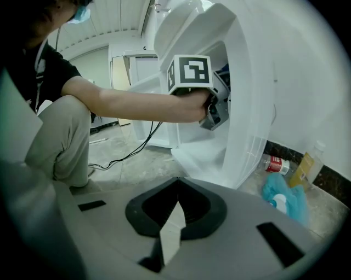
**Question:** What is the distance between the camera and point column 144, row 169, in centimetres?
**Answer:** 35.1 cm

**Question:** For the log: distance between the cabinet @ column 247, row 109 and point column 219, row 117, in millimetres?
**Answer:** 71 mm

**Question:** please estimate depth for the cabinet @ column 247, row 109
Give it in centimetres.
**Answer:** 9.7 cm

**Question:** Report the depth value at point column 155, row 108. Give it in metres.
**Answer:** 0.149 m

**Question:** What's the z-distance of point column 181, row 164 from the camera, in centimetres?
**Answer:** 30.1 cm

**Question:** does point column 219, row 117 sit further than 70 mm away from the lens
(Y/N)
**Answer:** Y

